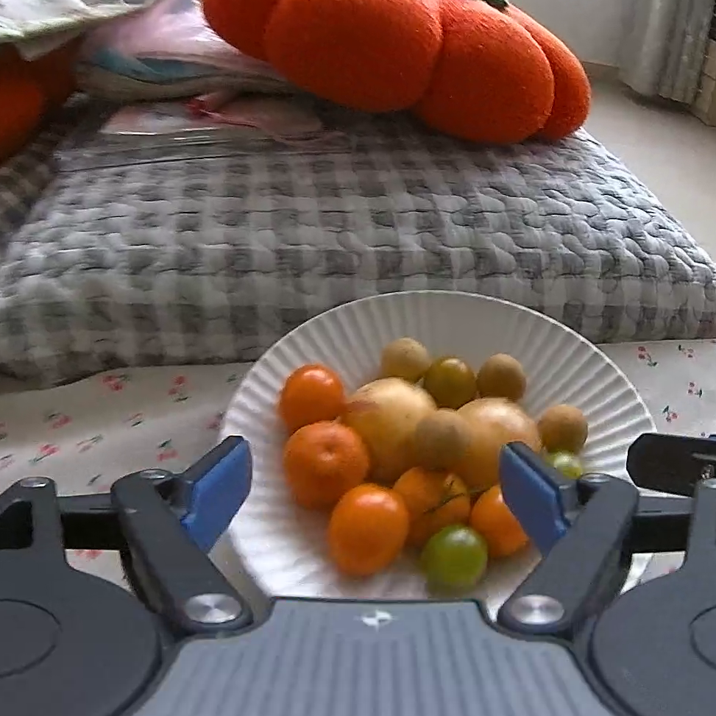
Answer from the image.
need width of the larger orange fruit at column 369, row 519 3.2 centimetres
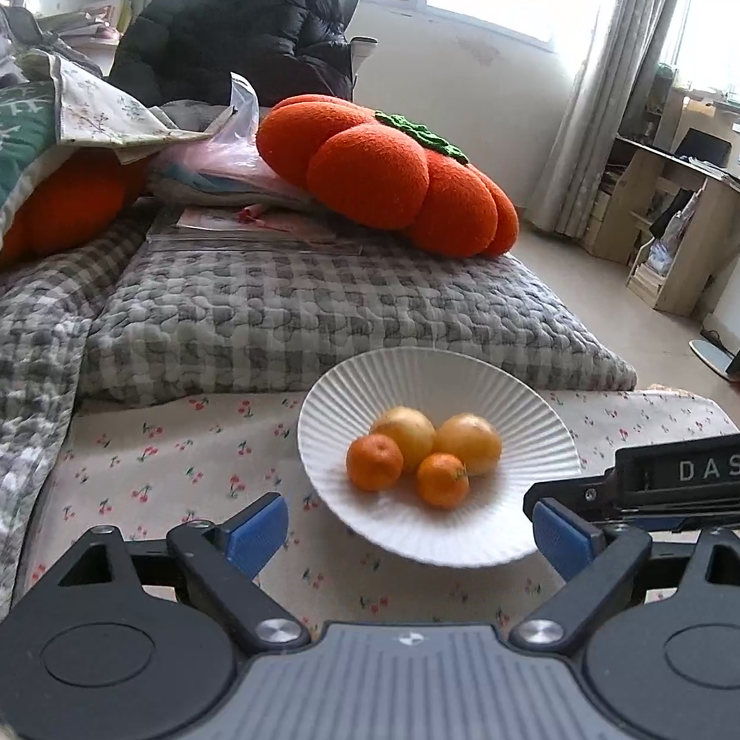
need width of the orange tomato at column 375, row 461 3.7 centimetres
